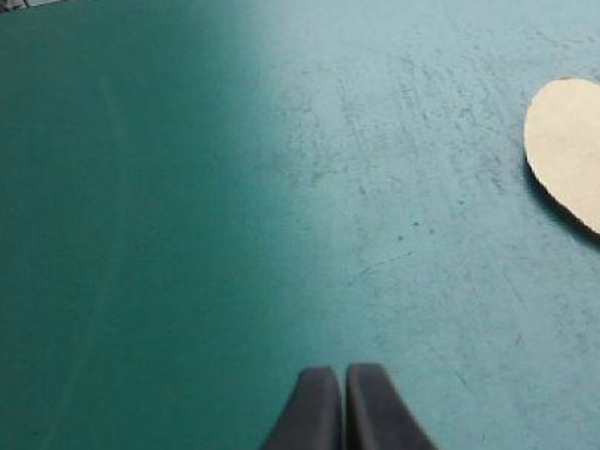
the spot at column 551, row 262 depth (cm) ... 36.1
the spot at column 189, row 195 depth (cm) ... 45.9
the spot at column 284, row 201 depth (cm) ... 43.7
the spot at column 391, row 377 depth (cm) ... 32.6
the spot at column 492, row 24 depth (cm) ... 55.3
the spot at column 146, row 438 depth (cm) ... 32.8
